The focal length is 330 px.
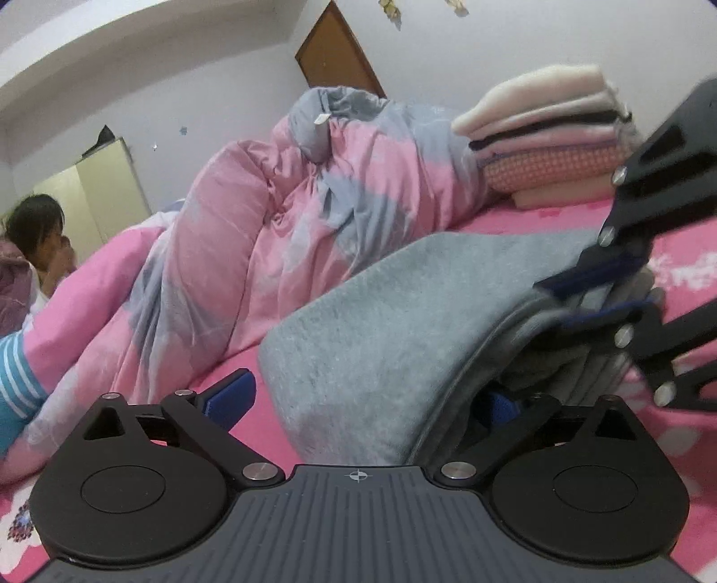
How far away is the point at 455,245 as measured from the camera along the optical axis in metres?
0.294

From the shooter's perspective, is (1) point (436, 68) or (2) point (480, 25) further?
(1) point (436, 68)

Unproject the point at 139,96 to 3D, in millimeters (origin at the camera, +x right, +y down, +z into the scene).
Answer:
(-1799, -1625, 1931)

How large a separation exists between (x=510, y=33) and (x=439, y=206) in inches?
49.52

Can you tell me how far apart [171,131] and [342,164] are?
2360mm

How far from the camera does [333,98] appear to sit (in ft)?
2.255

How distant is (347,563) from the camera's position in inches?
1.49

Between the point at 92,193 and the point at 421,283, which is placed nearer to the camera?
the point at 421,283

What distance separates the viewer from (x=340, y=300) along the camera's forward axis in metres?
0.265

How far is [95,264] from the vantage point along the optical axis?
46.4cm

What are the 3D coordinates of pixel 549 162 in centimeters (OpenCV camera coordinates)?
(31.4, -22.1, 46.0)

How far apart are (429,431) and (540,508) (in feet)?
0.203

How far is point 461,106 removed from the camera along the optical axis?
155.8 cm

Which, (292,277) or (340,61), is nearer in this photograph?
(292,277)

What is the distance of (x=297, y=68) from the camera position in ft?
8.203

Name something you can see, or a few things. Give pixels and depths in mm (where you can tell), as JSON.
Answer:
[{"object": "folded grey sweatshirt", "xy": [386, 323]}, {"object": "pink bed", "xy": [560, 215], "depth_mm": 442}]

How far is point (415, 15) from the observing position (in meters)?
1.360

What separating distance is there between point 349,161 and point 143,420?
0.579 metres
